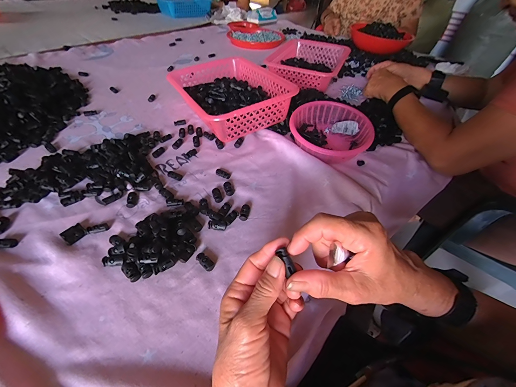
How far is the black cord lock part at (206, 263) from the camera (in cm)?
34.0
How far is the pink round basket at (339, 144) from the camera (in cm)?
54.0
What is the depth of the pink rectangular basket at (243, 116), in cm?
60.1
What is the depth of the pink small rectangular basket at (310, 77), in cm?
81.4
